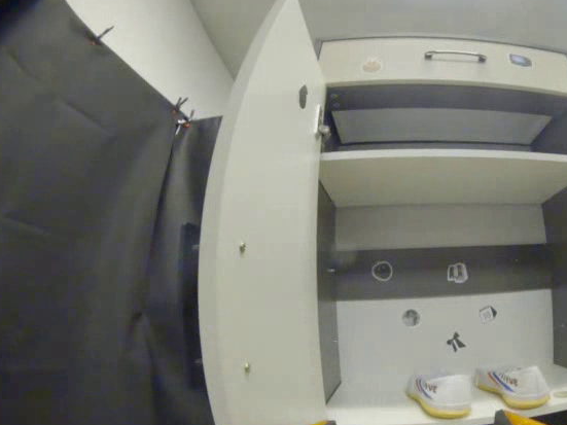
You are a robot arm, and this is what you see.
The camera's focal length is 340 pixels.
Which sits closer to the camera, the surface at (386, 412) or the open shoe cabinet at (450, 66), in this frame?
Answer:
The surface at (386, 412).
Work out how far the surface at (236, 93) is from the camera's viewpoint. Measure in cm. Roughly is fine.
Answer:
28 cm.
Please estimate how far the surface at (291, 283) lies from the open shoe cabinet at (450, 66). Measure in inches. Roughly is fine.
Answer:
21 in.
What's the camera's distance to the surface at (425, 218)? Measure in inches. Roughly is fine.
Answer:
28 in.
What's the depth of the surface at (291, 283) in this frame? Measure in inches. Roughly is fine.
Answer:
15 in.
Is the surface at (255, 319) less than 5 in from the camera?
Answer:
No.
